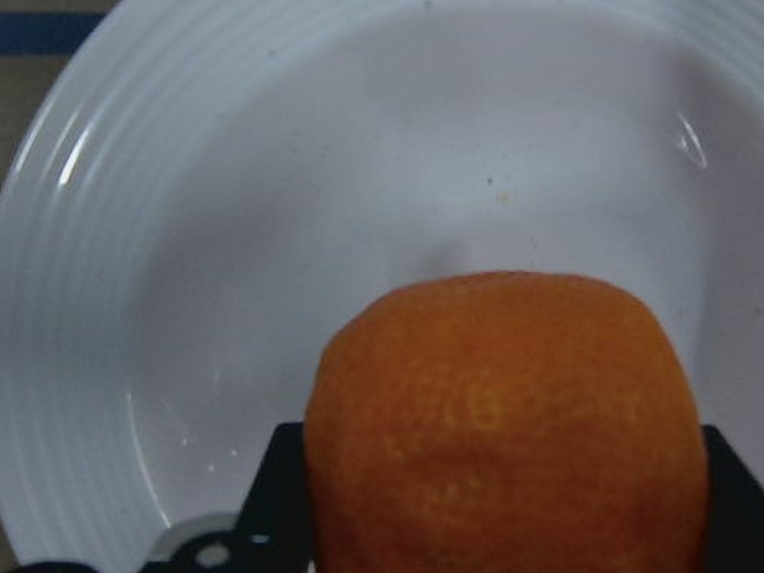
Which of the two, the plate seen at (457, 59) or the orange, is closer to the fingers of the gripper?
=> The orange.
